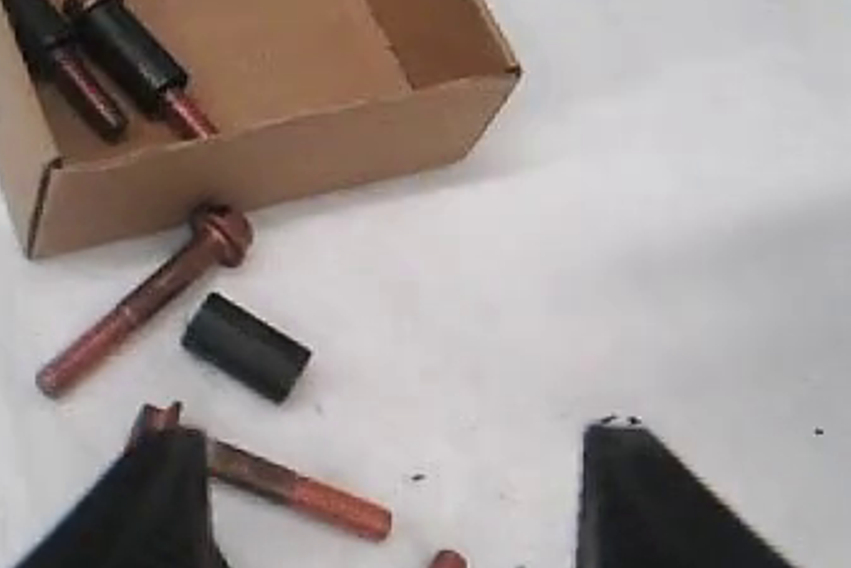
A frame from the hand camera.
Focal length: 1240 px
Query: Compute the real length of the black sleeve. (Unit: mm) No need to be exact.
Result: About 34mm
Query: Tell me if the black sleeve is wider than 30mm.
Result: No
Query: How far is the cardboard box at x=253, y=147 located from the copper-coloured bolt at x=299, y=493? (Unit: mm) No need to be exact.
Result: About 95mm
